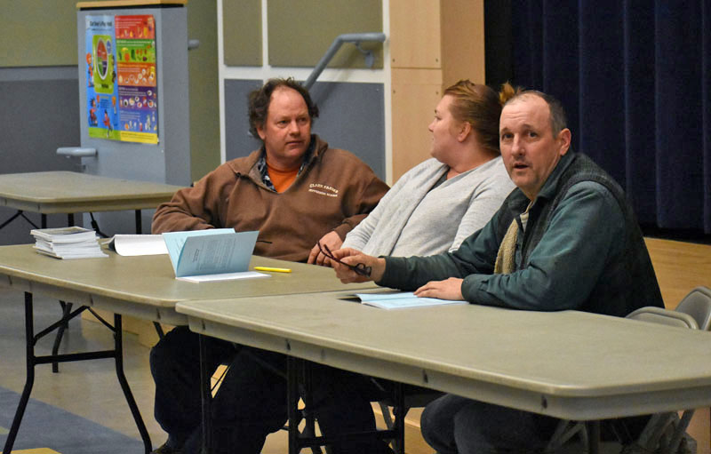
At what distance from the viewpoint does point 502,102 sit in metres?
5.39

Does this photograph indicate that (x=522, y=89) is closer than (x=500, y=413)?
No

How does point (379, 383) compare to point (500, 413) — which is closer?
point (500, 413)

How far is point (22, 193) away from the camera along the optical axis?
861 cm

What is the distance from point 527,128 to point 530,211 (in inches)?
7.2

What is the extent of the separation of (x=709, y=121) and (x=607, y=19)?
925 millimetres

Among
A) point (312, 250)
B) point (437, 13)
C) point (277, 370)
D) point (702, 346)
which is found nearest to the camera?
point (702, 346)

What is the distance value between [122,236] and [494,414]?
234 cm

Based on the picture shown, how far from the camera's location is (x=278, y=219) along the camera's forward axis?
6.38 metres

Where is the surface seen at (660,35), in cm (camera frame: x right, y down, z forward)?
(133, -84, 895)

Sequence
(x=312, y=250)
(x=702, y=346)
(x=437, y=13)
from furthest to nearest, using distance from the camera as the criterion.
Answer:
(x=437, y=13) → (x=312, y=250) → (x=702, y=346)

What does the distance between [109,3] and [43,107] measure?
3.39 meters

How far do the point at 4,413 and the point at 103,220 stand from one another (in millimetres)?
3136

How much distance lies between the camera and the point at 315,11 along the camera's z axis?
33.0 ft

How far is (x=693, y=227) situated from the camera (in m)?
8.99

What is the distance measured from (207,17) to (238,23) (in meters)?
3.09

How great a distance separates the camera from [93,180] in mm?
9505

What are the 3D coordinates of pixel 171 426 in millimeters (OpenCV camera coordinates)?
(-505, 550, 5640)

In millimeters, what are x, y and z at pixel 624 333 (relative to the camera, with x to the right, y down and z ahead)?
(494, 196, 3768)

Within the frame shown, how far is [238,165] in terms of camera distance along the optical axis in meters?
6.55

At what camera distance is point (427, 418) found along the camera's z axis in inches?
175

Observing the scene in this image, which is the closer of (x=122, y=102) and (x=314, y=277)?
(x=314, y=277)

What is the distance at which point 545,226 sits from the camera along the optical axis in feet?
14.4
